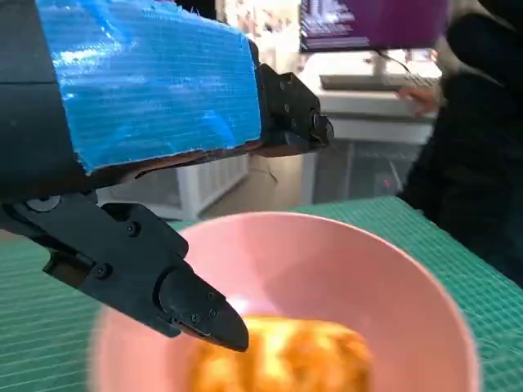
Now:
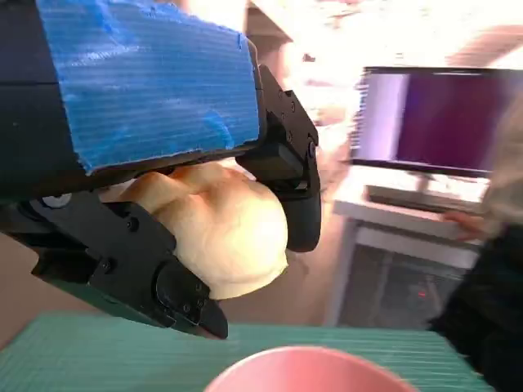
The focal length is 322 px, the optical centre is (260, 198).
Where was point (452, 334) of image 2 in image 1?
[408, 193]
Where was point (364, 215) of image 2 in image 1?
[322, 105]
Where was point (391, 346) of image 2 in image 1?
[351, 212]
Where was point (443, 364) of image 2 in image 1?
[400, 218]
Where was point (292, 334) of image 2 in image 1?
hidden
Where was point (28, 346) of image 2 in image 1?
out of view
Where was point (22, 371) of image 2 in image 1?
out of view
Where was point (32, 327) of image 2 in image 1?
out of view
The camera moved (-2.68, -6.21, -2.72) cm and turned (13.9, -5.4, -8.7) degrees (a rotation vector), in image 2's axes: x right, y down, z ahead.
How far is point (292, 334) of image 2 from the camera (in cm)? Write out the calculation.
In image 1: hidden, so can't triangulate
Depth by eye ≈ 46.3 cm
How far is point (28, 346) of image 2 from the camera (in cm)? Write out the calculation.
In image 1: out of view, so can't triangulate
Depth by eye ≈ 37.8 cm
